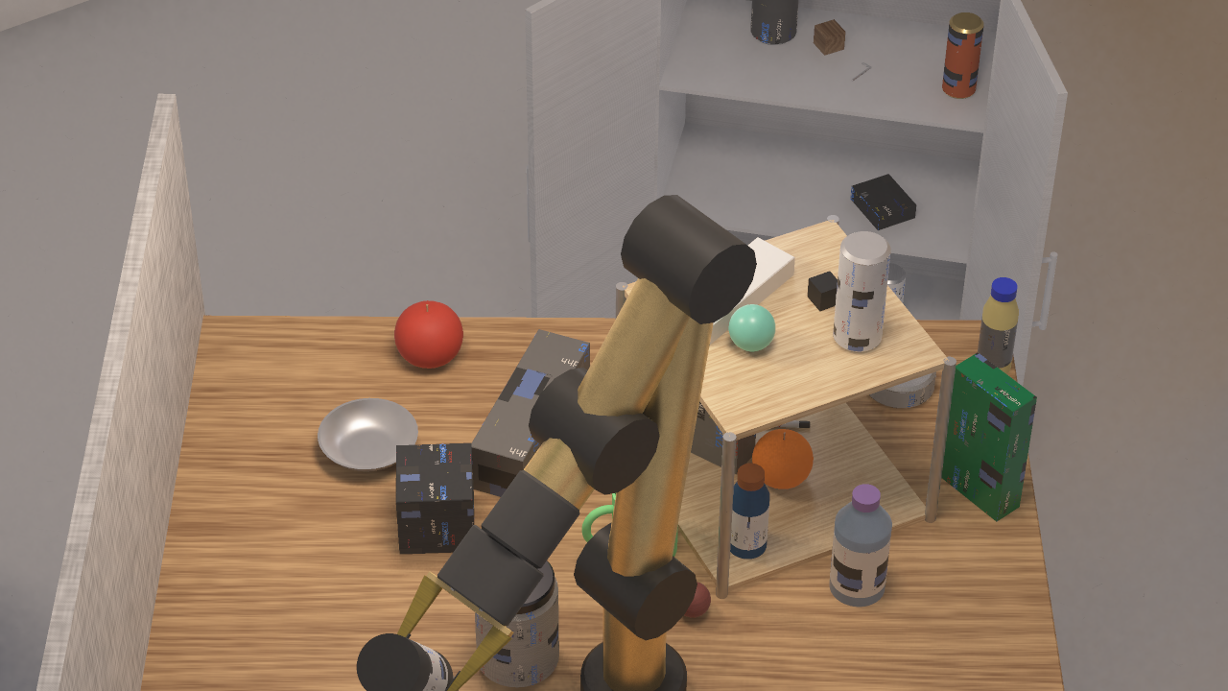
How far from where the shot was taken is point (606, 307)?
444.9cm

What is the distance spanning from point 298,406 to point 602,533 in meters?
0.591

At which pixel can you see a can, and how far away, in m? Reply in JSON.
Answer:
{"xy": [861, 291], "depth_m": 2.834}

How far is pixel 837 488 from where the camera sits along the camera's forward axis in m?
3.083

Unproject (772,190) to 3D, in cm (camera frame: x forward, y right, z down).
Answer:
(445.8, 26.4, -25.7)

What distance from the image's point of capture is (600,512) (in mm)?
2961

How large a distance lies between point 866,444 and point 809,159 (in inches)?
56.98

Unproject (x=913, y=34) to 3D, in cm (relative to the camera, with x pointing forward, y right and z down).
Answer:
(432.4, 48.3, -50.1)

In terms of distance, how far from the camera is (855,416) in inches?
124.76

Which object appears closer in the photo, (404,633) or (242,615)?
(404,633)

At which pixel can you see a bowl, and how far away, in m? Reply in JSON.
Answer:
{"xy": [366, 434], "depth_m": 3.150}

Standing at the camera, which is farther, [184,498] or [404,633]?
[184,498]

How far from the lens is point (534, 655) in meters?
2.844

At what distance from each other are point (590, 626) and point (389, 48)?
2.450 m

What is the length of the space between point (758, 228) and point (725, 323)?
1.489 meters

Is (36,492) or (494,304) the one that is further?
(494,304)

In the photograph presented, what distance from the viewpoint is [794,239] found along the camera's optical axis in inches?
119.45

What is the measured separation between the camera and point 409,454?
9.879 feet

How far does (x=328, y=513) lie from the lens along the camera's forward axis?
3.062 meters
